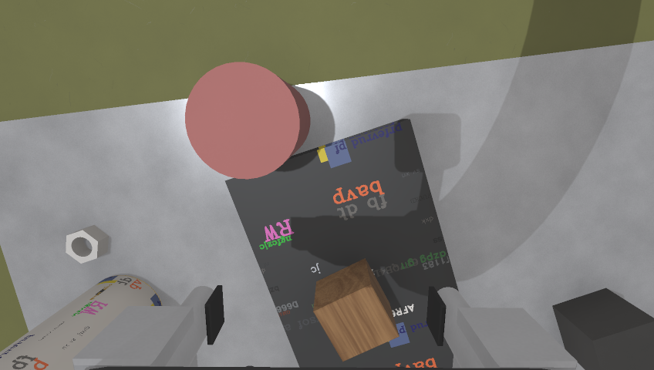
sideways + vertical offset from gripper axis to the block located at 354,311
A) right 1.8 cm and up 5.4 cm
B) right 1.8 cm and down 5.4 cm
B)
Give the distance from the end effector fingertips to the book located at 347,227.
A) 20.0 cm
B) 31.6 cm
C) 12.6 cm
C)
The distance from the gripper fingertips to the can located at 76,324 is what?
A) 19.6 cm
B) 31.7 cm
C) 51.1 cm
A)
If I wanted my jaws lined up with the cylinder located at 245,120, how far would I slide sideways?
A) left 4.3 cm
B) right 4.3 cm
A)
Are the gripper fingertips closer than 60 cm to the nut located at 80,247?
A) No
B) Yes
B)
